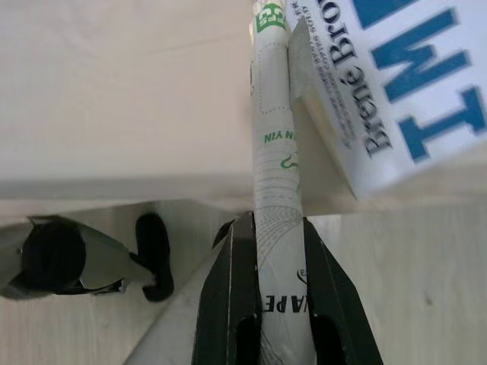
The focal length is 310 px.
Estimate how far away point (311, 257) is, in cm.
7.7
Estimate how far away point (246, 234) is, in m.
0.085
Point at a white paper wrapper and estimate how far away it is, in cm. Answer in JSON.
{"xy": [286, 331], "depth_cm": 6.4}
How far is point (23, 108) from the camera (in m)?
0.269
